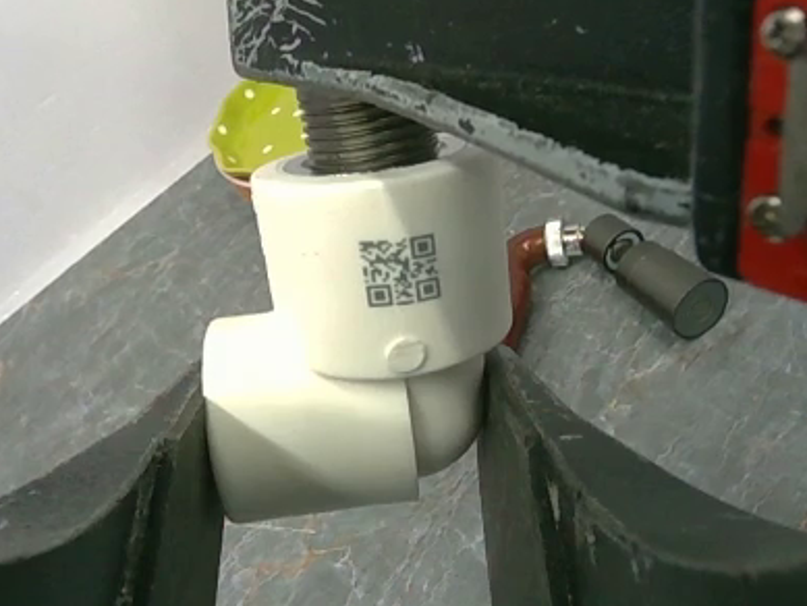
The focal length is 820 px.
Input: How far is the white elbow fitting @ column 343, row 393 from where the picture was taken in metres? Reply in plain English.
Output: About 0.120 m.
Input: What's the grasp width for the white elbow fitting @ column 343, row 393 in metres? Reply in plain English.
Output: That'd be about 0.047 m.
